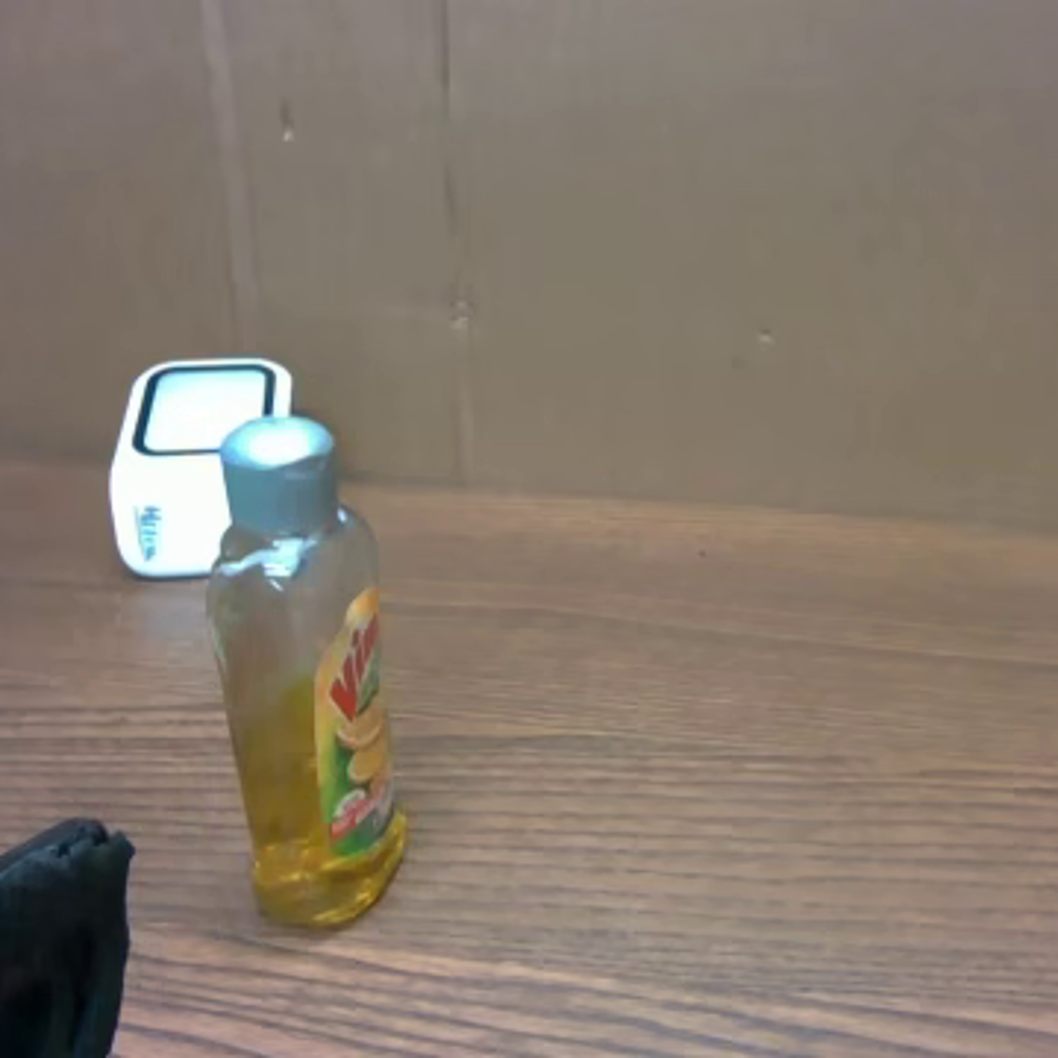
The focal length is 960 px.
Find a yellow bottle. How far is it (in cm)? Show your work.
Pixel: (295, 571)
Edge pixels: (222, 679), (377, 662)
Span in the image = sqrt((377 - 222)^2 + (679 - 662)^2) = 156 px
Real span ≈ 4.6 cm
Distance from the camera = focal length * real span / span in the image = 960 * 4.6 / 156 = 28.3 cm
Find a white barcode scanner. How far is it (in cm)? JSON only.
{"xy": [198, 398], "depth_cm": 54.7}
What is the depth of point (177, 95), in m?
0.56
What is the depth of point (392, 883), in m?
0.33
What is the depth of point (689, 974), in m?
0.30
